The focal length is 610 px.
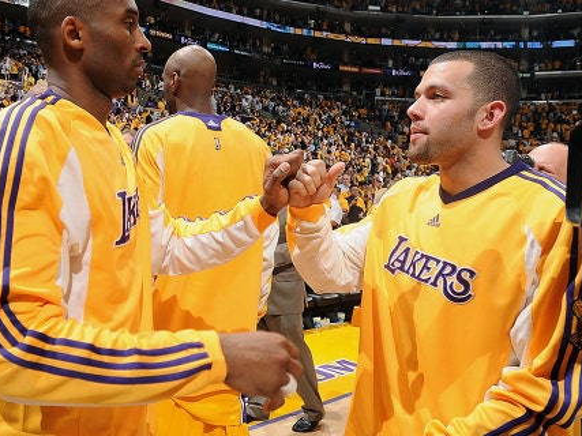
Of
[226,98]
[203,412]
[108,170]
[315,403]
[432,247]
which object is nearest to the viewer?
[108,170]

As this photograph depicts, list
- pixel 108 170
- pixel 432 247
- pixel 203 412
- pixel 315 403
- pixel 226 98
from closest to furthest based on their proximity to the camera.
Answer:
pixel 108 170, pixel 432 247, pixel 203 412, pixel 315 403, pixel 226 98

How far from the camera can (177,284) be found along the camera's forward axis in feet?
8.37

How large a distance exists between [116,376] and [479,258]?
1.08 metres

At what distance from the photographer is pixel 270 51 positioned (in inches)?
1312

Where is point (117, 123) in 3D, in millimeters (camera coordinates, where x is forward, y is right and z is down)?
(15063, -4369, -2395)

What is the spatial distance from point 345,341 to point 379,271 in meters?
5.29

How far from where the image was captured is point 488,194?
187cm

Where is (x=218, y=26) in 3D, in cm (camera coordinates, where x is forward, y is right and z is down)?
(3210, -384, -1016)

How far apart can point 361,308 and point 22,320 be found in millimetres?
1181

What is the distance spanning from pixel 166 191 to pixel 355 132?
27683 mm

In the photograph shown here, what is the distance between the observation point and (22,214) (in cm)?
120

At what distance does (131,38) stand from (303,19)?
114ft

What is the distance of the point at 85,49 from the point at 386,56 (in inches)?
1459

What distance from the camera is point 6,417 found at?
134cm

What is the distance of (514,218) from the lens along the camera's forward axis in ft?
5.79

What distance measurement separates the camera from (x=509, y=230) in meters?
1.76

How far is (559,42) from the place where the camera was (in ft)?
113

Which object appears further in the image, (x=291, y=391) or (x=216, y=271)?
(x=216, y=271)

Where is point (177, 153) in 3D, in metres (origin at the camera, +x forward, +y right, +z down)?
(2.62, -0.49, -0.28)

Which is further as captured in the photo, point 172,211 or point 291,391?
point 172,211

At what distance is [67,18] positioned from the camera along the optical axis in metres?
1.46
